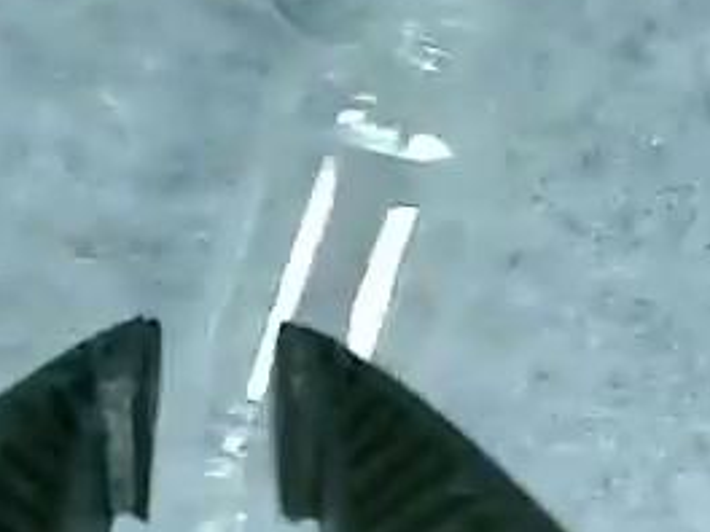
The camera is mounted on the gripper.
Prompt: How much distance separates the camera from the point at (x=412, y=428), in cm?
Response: 11.5 cm or so.

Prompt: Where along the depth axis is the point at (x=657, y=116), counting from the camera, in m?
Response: The camera is 0.227 m from the point at (x=657, y=116).

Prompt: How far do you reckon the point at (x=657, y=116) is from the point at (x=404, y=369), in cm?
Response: They're about 6.8 cm apart.

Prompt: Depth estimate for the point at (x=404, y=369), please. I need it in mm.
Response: I'd estimate 242 mm.

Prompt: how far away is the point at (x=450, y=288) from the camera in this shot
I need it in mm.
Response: About 236 mm from the camera.

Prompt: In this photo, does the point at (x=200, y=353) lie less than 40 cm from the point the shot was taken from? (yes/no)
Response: yes

